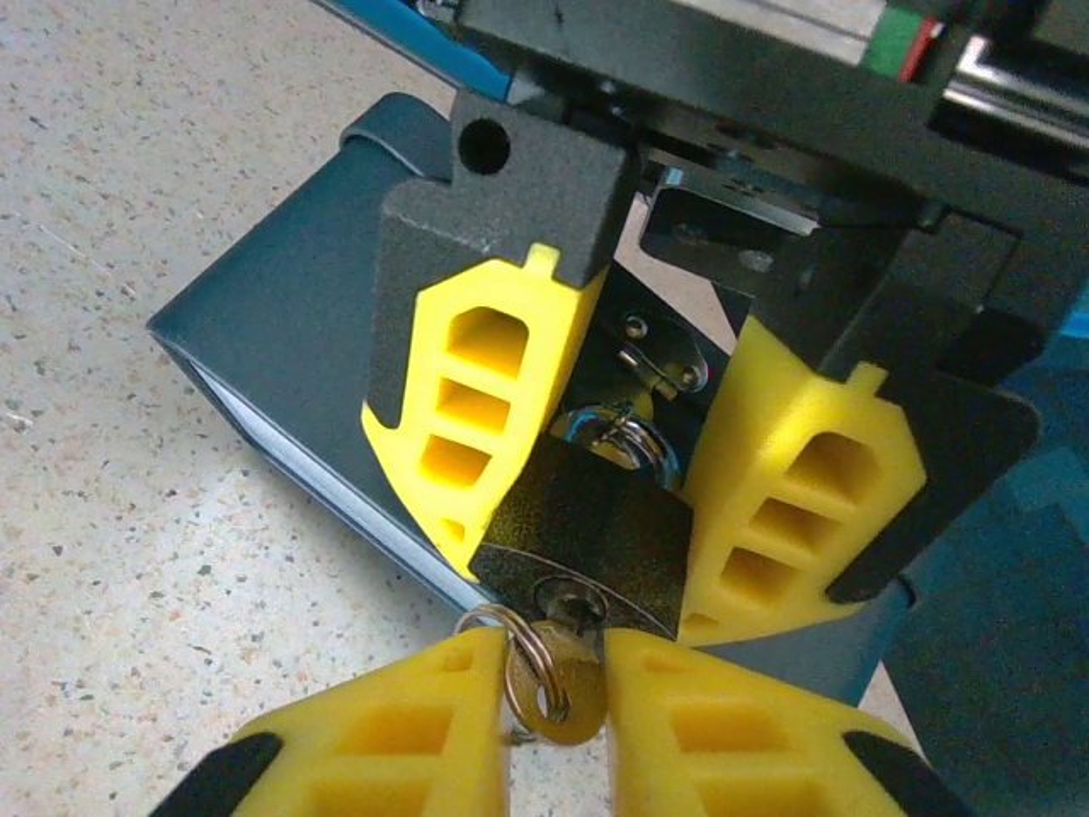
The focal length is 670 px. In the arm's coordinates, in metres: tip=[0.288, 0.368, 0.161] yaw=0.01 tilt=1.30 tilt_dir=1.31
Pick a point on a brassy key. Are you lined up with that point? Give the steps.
Brassy key: pixel (558, 690)
Spot straight below the gripper: (556, 662)
Offset right in the image ≈ -0.003 m
Offset up in the image ≈ -0.005 m
Image right, in the arm's axes = (cos(yaw), sin(yaw)) = (cos(0.01), sin(0.01)) = (1.000, 0.010)
Image up, in the arm's axes = (-sin(yaw), cos(yaw)) = (-0.010, 1.000)
Move = offset right × image right + offset up × image up = -0.003 × (1.000, 0.010) + (-0.005) × (-0.010, 1.000) = (-0.003, -0.005) m
Target = tip + move = (0.288, 0.368) + (-0.003, -0.005) = (0.285, 0.363) m
Distance to move = √((-0.003)² + (-0.005)²) = 0.006 m
Lined up (within 0.02 m)? 0.006 < 0.02, so yes
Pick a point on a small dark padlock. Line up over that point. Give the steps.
Small dark padlock: pixel (589, 519)
Spot straight below the gripper: (556, 662)
Offset right in the image ≈ -0.004 m
Offset up in the image ≈ 0.017 m
Image right, in the arm's axes = (cos(yaw), sin(yaw)) = (cos(0.01), sin(0.01)) = (1.000, 0.010)
Image up, in the arm's axes = (-sin(yaw), cos(yaw)) = (-0.010, 1.000)
Move = offset right × image right + offset up × image up = -0.004 × (1.000, 0.010) + 0.017 × (-0.010, 1.000) = (-0.004, 0.017) m
Target = tip + move = (0.288, 0.368) + (-0.004, 0.017) = (0.284, 0.385) m
Distance to move = √((-0.004)² + 0.017²) = 0.017 m
Lined up before moving (within 0.02 m)? 0.017 < 0.02, so yes
